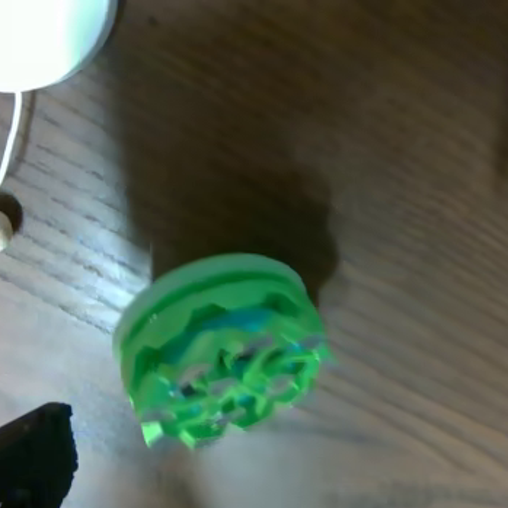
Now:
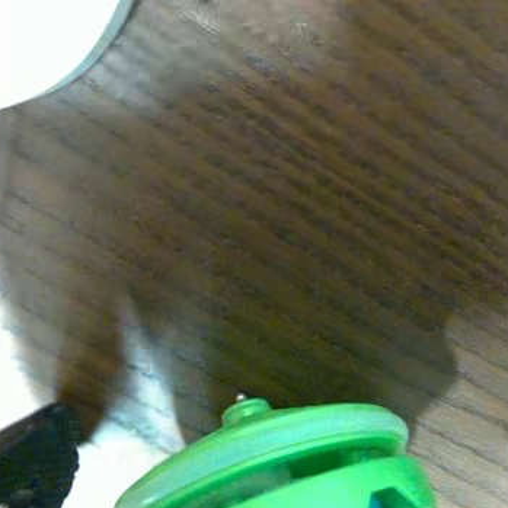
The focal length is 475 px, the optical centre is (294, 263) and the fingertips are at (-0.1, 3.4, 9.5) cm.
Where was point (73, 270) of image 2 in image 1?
[84, 198]
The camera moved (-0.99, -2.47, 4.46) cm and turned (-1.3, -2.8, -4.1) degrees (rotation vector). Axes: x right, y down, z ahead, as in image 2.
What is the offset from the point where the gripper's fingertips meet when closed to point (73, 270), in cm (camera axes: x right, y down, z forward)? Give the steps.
Match in image 1: (84, 198)
Lens distortion: small
Without the rotation = (84, 198) rotated by (1.3, 2.8, 4.1) degrees = (116, 175)
Parallax in y = 175 - 270 = -95 px
Pixels from centre = 175 - 263 = -88 px
Depth = (focal length * move down - pixels from centre * move ahead) / parallax = (475 * (-2.47) - (-88) * 4.46) / (-95) = (-1173.25 - (-392.48)) / (-95) = -780.77 / (-95) = 8.2 cm
Right of the camera = (x - centre x) * depth / focal length = (73 - 294) * 8.2 / 475 = -3.8 cm
Down from the camera = (y - centre y) * depth / focal length = (270 - 263) * 8.2 / 475 = 0.1 cm
Offset = (right, down, depth) - fingertips = (-3.8, 0.1, 8.2) - (-0.1, 3.4, 9.5) = (-3.7, -3.3, -1.3) cm
If I closed now, would that point be between the fingertips? no
